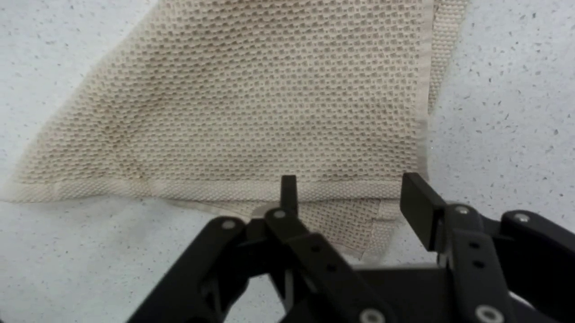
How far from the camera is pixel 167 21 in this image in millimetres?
205

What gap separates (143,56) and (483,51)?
0.22 m

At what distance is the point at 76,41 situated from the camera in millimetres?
241

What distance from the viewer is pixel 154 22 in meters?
0.21

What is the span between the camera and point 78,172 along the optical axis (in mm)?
251

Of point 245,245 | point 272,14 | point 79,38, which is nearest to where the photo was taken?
point 245,245

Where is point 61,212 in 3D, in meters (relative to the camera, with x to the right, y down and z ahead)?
(-0.205, 0.049, 0.294)

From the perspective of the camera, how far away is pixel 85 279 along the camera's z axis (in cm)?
31.8

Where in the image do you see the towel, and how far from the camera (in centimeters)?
[269, 112], 23.6 centimeters

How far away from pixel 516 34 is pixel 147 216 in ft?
1.02

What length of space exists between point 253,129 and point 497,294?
19.0 cm

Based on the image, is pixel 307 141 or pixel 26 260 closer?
pixel 307 141

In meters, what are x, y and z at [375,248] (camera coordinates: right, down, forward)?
(0.069, 0.074, 0.268)

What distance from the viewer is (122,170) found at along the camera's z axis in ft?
0.83

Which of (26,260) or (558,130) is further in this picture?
(26,260)

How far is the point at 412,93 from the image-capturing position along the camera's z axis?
0.719ft

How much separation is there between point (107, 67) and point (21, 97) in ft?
0.33

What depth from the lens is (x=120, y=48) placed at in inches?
8.46
